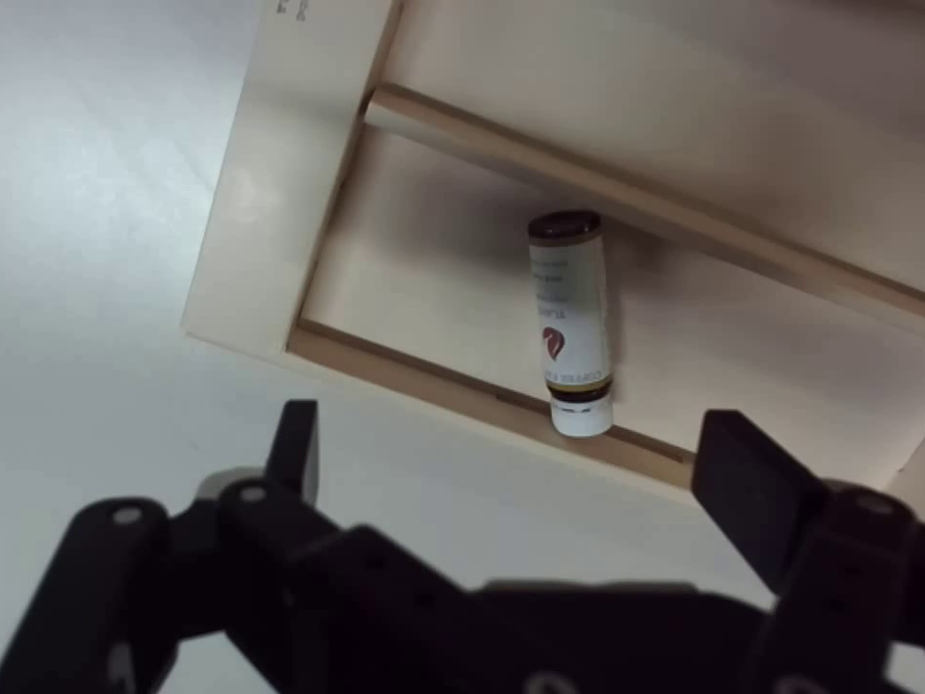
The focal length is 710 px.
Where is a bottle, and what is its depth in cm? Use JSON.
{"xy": [572, 308], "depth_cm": 24.0}
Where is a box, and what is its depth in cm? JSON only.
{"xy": [254, 252], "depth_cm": 23.5}
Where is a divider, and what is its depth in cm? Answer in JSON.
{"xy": [625, 196], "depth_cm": 23.2}
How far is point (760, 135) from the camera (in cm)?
23.3
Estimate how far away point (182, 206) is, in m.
0.251
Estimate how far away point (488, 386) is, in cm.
27.3
